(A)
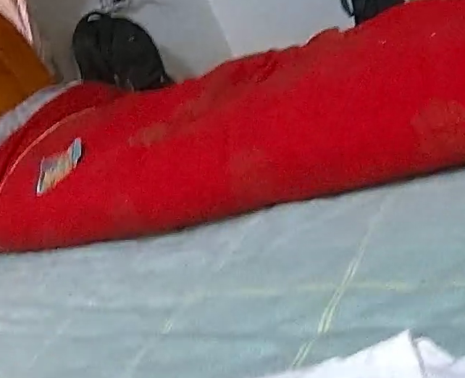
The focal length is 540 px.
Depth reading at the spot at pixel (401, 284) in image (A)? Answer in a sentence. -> The distance from the camera to the spot at pixel (401, 284) in image (A) is 33.8 centimeters.
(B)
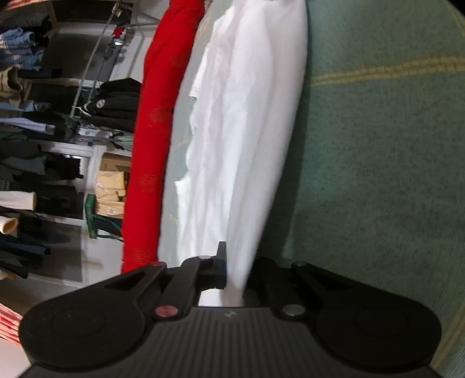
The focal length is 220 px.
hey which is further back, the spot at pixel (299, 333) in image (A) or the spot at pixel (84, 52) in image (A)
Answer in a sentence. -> Of the spot at pixel (299, 333) in image (A) and the spot at pixel (84, 52) in image (A), the more distant from the viewpoint is the spot at pixel (84, 52) in image (A).
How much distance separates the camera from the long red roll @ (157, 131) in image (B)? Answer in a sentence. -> By my estimate, the long red roll @ (157, 131) in image (B) is 50.0 centimeters from the camera.
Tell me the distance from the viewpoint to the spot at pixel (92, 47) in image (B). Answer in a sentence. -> The spot at pixel (92, 47) in image (B) lies at roughly 170.4 centimeters from the camera.
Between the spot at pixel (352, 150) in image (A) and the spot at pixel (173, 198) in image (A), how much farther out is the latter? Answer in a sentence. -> Depth-wise, the spot at pixel (173, 198) in image (A) exceeds the spot at pixel (352, 150) in image (A) by 13.2 centimeters.
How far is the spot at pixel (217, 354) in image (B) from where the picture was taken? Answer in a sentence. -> The camera sees the spot at pixel (217, 354) in image (B) at a depth of 4.3 centimeters.
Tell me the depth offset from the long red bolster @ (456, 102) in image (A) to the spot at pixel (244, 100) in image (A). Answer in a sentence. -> The extra depth of the spot at pixel (244, 100) in image (A) over the long red bolster @ (456, 102) in image (A) is 20.6 centimeters.
